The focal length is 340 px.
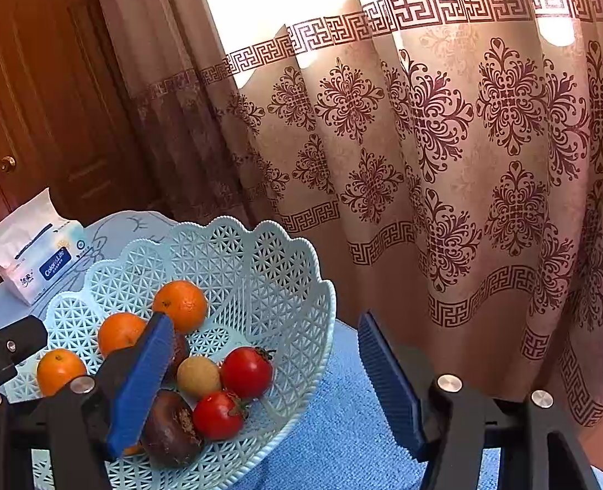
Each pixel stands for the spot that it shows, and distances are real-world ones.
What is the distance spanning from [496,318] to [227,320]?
1.563ft

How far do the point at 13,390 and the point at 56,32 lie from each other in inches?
55.95

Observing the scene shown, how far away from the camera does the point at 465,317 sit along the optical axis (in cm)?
45.9

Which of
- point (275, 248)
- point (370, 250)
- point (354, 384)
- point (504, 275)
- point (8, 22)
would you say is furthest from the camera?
point (8, 22)

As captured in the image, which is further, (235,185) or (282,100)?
(235,185)

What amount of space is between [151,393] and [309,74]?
51.1cm

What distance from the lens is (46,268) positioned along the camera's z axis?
0.335 m

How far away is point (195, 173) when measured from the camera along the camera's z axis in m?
1.001

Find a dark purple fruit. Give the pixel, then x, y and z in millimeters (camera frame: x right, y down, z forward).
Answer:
(170, 429), at (-59, 88, 134)

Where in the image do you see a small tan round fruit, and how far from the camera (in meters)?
(199, 376), 0.174 meters

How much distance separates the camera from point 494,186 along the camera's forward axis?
39.0 cm

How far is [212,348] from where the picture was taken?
217 mm

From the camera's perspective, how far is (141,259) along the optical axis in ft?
0.836

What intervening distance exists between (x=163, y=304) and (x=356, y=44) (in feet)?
1.632

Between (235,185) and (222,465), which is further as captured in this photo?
(235,185)

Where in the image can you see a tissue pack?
(37, 255)

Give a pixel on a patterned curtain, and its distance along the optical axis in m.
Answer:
[487,144], 0.353 m

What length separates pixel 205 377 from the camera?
17.4cm

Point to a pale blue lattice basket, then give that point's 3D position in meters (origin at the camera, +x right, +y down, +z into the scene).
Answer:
(266, 267), at (-0.024, 0.015, 0.230)

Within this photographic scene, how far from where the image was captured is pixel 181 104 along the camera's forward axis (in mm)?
892

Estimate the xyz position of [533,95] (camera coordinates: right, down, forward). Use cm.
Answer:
(29.4, -17.7, 31.7)

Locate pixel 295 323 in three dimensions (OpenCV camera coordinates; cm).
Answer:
(-0.3, 4.6, 19.4)
